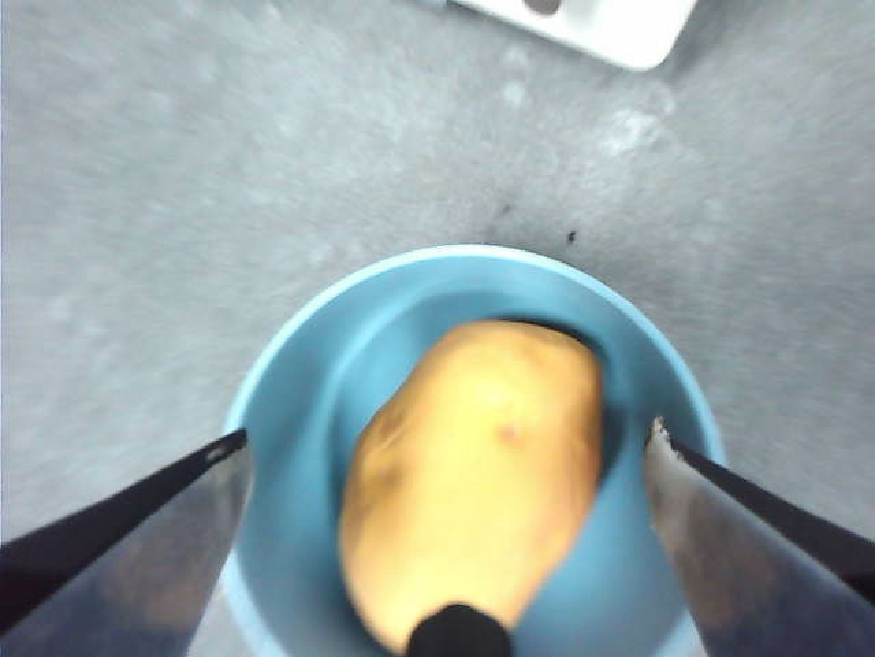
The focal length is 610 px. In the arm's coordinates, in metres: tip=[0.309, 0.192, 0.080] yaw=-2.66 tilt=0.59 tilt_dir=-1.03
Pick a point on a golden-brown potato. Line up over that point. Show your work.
Golden-brown potato: at (480, 464)
Going straight down, the gripper lands at: (449, 447)
Gap right in the image ≈ 0.008 m
Gap up in the image ≈ -0.004 m
Image right, in the arm's axes = (cos(yaw), sin(yaw)) = (cos(-2.66), sin(-2.66)) = (-0.886, -0.463)
Image up, in the arm's axes = (-sin(yaw), cos(yaw)) = (0.463, -0.886)
Move = gap right * image right + gap up * image up = 0.008 * (-0.886, -0.463) + (-0.004) * (0.463, -0.886) = (-0.009, 0.000) m
Target = tip + move = (0.309, 0.192) + (-0.009, 0.000) = (0.300, 0.192) m
Distance to move = sqrt((-0.009)^2 + 0.000^2) = 0.009 m
Lined up to begin with (within 0.02 m)? 0.009 < 0.02, so yes
